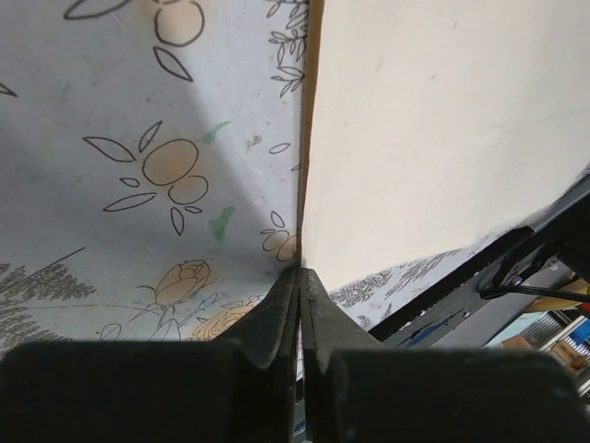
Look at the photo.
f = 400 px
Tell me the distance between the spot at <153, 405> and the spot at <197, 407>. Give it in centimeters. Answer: 0.3 centimeters
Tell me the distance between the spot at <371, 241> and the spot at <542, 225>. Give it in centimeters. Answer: 24.2 centimeters
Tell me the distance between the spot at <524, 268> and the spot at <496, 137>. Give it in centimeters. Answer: 24.4 centimeters
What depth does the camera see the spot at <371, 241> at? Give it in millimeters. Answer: 167 millimeters
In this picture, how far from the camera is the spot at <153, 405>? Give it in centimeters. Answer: 3.1 centimeters
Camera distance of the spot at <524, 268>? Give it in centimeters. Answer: 36.1 centimeters
